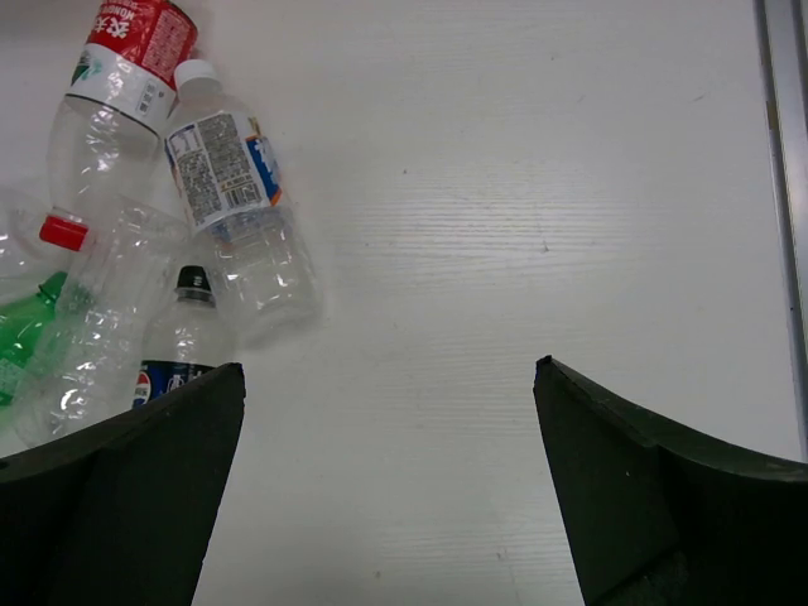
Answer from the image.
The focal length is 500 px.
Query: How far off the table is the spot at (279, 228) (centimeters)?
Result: 4.3 centimetres
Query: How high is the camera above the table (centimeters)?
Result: 37.3 centimetres
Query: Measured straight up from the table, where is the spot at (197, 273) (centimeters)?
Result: 2.7 centimetres
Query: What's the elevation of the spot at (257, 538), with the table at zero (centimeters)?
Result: 0.0 centimetres
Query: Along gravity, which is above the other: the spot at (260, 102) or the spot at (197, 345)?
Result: the spot at (197, 345)
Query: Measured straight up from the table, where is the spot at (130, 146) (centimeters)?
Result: 2.4 centimetres
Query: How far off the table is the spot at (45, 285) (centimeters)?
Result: 2.5 centimetres
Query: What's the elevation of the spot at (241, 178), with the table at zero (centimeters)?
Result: 6.2 centimetres
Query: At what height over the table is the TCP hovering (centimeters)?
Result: 22.3 centimetres
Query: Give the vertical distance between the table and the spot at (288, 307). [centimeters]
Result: 1.7 centimetres
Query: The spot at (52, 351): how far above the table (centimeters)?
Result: 2.2 centimetres
